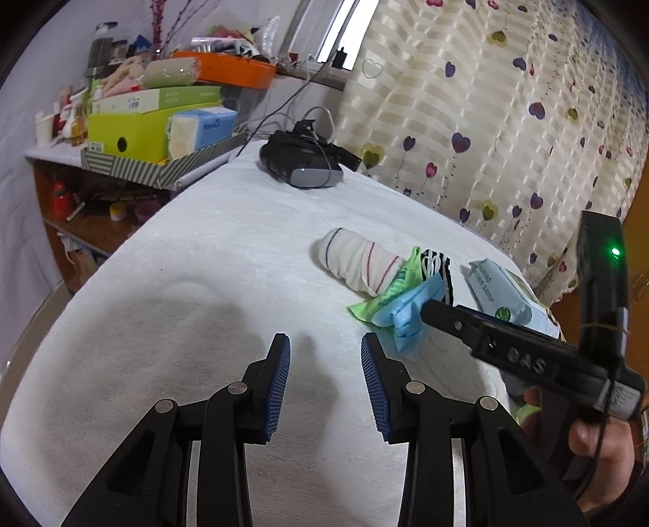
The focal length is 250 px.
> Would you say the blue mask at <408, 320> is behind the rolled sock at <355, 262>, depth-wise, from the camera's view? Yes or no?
no
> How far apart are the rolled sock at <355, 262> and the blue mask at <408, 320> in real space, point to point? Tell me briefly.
Roughly 7.0 centimetres in a straight line.
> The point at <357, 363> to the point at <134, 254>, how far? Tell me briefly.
Roughly 21.5 centimetres.
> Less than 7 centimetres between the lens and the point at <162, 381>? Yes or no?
no
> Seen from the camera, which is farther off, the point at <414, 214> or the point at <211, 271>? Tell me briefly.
It's the point at <414, 214>.
